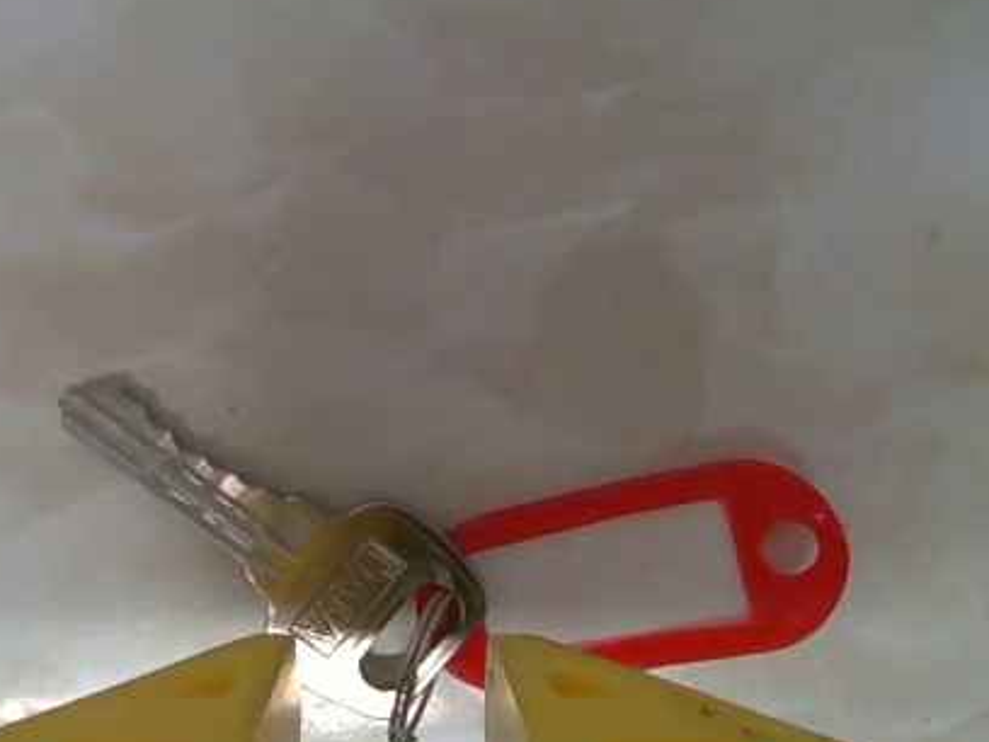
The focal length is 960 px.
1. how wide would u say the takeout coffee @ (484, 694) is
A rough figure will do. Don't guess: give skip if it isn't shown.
skip
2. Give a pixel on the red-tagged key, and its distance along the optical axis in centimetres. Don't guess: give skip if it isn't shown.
(248, 510), 11cm
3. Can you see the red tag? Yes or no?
Yes.
